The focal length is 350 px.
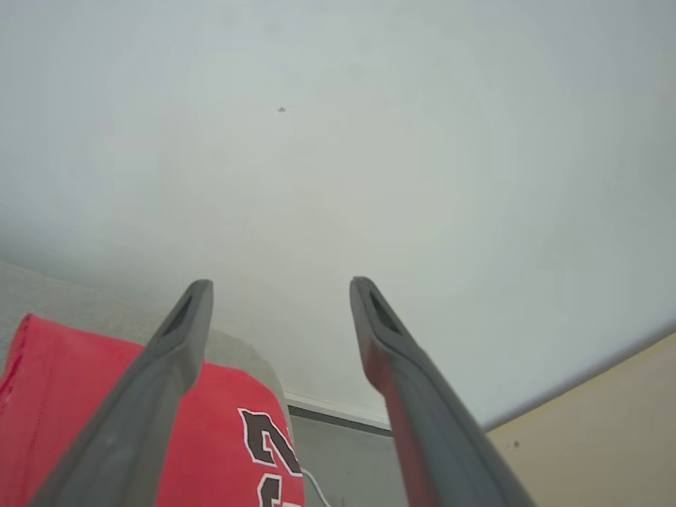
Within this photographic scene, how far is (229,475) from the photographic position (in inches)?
8.04

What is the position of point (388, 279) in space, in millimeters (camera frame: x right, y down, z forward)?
(74, 38, 526)

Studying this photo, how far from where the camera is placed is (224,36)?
325mm

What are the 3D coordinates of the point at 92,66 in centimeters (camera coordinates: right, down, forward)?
(-23.3, -18.0, 31.2)

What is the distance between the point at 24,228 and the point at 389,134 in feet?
1.471

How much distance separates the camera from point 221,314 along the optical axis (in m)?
0.507

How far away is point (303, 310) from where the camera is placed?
53.0cm

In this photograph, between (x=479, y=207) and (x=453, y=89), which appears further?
(x=479, y=207)

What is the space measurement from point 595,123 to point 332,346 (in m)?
0.461

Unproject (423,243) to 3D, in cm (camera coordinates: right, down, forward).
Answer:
(11.7, -1.4, 50.2)

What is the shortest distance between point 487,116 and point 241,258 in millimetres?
338

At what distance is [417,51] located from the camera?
36.7 cm

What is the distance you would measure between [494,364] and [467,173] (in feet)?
1.382

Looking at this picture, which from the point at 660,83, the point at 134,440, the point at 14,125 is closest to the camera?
the point at 134,440

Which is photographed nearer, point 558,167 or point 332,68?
point 332,68

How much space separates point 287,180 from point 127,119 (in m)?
0.181

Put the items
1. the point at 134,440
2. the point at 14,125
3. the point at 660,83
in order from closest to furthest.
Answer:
the point at 134,440 → the point at 14,125 → the point at 660,83

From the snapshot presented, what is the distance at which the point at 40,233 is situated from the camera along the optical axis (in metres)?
0.383

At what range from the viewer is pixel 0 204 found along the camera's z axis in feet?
1.162

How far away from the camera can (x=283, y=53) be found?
34.3 centimetres

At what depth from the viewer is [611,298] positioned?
63.4 centimetres

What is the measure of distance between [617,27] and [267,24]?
1.155 ft

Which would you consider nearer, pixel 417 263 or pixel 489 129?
pixel 489 129
